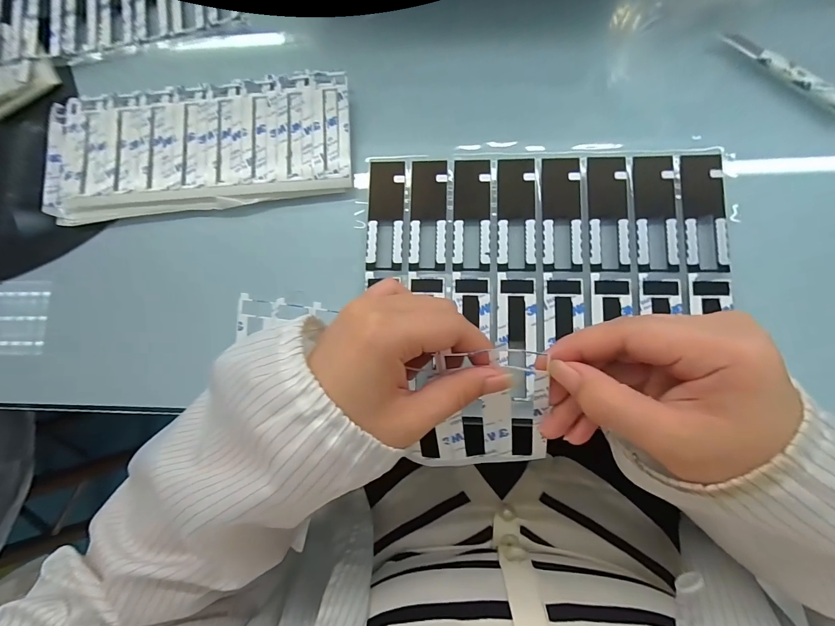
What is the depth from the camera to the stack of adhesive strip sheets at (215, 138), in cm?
29.4
